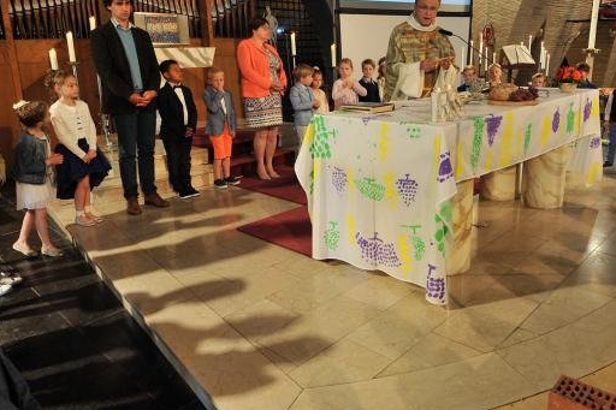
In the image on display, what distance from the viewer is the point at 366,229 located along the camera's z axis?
322 centimetres

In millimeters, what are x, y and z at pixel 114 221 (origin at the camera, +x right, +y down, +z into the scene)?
(-1683, 136, 4610)

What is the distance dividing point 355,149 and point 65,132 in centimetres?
248

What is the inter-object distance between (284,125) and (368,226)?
20.2 ft

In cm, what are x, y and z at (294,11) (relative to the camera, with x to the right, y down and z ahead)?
(-27, -410, 1042)

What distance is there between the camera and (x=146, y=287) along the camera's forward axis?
333cm

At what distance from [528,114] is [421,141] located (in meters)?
1.30

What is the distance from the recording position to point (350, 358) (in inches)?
98.7

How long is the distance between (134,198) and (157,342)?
87.2 inches

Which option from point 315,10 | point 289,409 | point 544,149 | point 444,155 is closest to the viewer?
point 289,409

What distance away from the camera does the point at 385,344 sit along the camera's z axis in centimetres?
261

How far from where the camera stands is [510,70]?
27.8 ft

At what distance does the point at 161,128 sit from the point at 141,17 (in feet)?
7.80

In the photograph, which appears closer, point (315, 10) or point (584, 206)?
point (584, 206)

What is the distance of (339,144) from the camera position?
10.3 feet

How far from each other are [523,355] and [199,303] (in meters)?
1.85

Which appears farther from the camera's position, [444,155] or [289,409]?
[444,155]

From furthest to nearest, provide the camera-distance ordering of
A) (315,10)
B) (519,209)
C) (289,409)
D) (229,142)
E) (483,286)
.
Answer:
(315,10), (229,142), (519,209), (483,286), (289,409)

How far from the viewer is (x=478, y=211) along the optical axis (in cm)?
465

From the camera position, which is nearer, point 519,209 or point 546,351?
point 546,351

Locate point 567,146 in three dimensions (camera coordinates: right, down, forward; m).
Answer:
(2.41, -0.55, 4.41)

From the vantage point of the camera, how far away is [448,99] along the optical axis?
294 centimetres

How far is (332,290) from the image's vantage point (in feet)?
10.5
